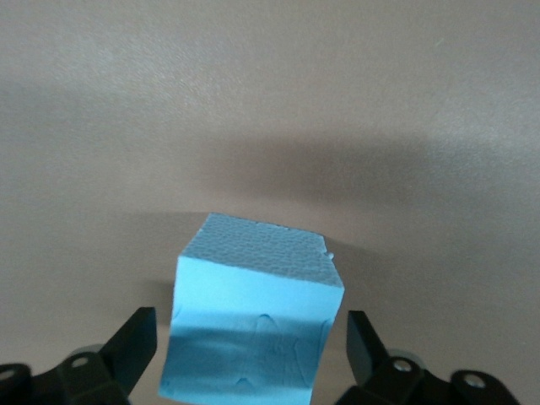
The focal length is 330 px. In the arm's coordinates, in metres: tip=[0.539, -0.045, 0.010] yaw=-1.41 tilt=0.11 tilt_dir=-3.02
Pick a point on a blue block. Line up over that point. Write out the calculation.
Blue block: at (253, 321)
Going straight down, the gripper lands at: (252, 329)
Offset right in the image ≈ 0.005 m
Offset up in the image ≈ 0.029 m
Image right, in the arm's axes = (cos(yaw), sin(yaw)) = (cos(-1.41), sin(-1.41)) = (0.160, -0.987)
Image up, in the arm's axes = (-sin(yaw), cos(yaw)) = (0.987, 0.160)
Move = offset right × image right + offset up × image up = 0.005 × (0.160, -0.987) + 0.029 × (0.987, 0.160) = (0.029, 0.000) m
New position = tip + move = (0.539, -0.045) + (0.029, 0.000) = (0.568, -0.045) m
Length of the move = √(0.029² + 0.000²) = 0.029 m
Already lined up (within 0.02 m)? 0.029 ≥ 0.02, so no
